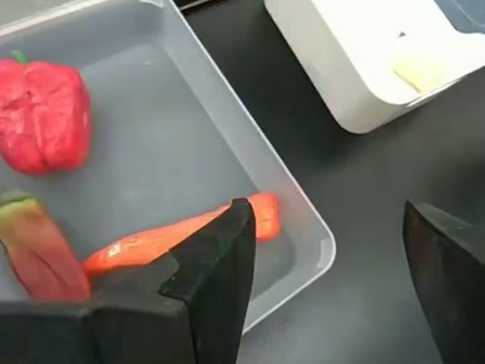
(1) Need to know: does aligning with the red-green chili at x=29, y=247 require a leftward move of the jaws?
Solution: yes
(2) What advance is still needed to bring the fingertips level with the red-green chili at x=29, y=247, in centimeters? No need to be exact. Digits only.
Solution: 12
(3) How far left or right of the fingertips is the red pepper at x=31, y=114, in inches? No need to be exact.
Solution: 7 left
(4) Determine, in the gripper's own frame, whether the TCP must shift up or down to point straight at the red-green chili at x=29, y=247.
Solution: down
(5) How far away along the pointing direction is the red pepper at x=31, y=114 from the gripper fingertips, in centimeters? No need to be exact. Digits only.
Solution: 16
